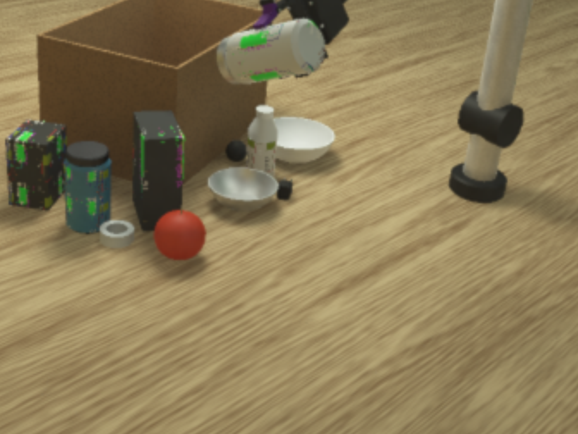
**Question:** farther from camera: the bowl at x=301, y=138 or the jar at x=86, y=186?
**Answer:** The bowl

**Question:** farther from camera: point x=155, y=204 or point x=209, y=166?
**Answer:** Point x=209, y=166

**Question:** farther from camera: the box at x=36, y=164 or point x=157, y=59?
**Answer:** Point x=157, y=59

